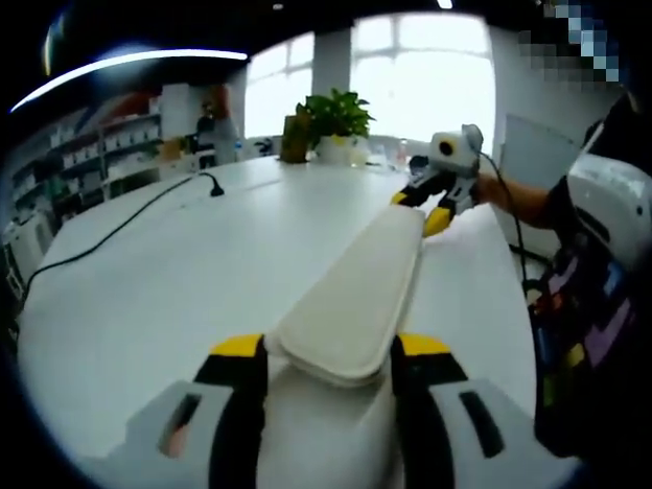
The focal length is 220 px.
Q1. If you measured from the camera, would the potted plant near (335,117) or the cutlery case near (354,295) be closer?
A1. Of the potted plant near (335,117) and the cutlery case near (354,295), the lower depth value goes to the cutlery case.

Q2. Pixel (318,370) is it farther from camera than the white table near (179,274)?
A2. no

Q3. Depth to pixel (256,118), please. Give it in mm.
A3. The z-distance from the camera to pixel (256,118) is 3441mm.

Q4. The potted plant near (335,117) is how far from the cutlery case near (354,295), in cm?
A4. In the real scene, the cutlery case near (354,295) and the potted plant near (335,117) are separated by 95.7cm, point to point.

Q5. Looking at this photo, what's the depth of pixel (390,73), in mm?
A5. Looking through the camera, pixel (390,73) is about 1952mm away.

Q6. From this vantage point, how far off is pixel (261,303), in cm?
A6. The estimated depth of pixel (261,303) from the camera is 17.3cm.

